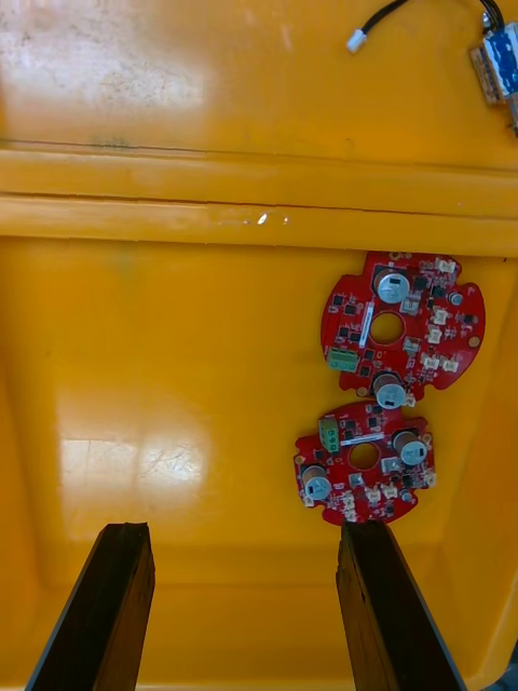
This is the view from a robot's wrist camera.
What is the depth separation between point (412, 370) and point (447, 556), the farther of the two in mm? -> 62 millimetres.
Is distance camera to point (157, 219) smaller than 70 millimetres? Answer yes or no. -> No.
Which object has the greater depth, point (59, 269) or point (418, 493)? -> Point (418, 493).
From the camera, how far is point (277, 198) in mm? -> 162 millimetres.
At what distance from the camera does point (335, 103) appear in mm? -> 209 millimetres.
